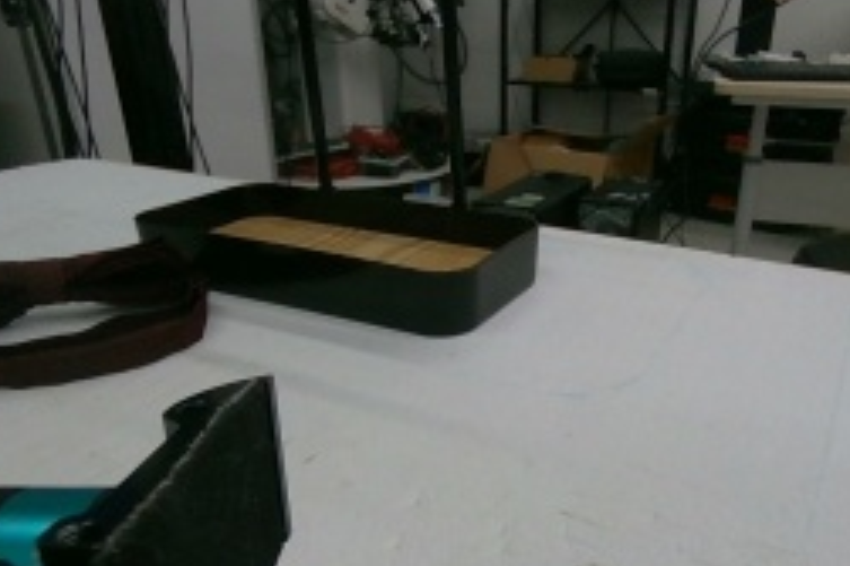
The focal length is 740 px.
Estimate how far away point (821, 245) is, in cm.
118.8
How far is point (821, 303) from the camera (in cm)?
35.8
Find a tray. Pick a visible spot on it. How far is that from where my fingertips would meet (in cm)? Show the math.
Where the fingertips would meet: pixel (561, 442), depth ≈ 11.2 cm
Tray: pixel (441, 249), depth ≈ 39.6 cm
Ahead = object depth − fingertip depth = 39.6 − 11.2 = 28.4 cm
Right of the fingertips ≈ -4.1 cm
Down from the fingertips ≈ -8.3 cm
Straight-line distance = √(ahead² + right² + down²) = √(28.4² + (-4.1)² + (-8.3)²) = 29.9 cm
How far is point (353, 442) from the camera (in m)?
0.245
